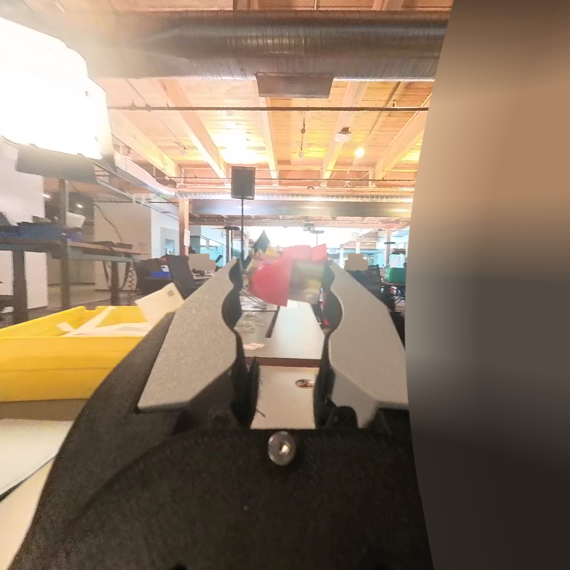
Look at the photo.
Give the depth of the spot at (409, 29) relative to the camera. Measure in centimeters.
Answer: 180.5 centimeters
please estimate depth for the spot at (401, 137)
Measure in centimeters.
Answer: 430.7 centimeters
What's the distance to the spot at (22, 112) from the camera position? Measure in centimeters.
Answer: 58.4 centimeters
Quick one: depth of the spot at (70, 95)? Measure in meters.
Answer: 0.572 meters
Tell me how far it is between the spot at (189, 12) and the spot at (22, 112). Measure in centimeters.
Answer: 203.3 centimeters
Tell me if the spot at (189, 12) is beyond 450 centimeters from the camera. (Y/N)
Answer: N
